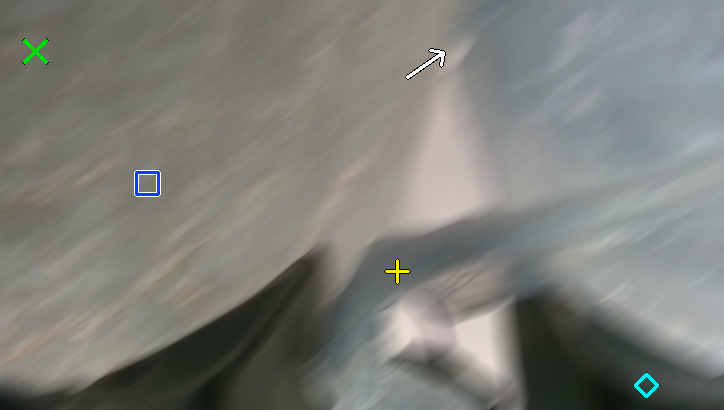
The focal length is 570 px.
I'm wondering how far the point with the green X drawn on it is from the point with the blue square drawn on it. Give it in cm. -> 6.4 cm.
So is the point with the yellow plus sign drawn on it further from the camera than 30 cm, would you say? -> No.
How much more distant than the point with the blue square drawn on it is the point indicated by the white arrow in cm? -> 41.7 cm.
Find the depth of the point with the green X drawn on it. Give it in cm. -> 13.3 cm.
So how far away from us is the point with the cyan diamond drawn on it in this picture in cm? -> 6.3 cm.
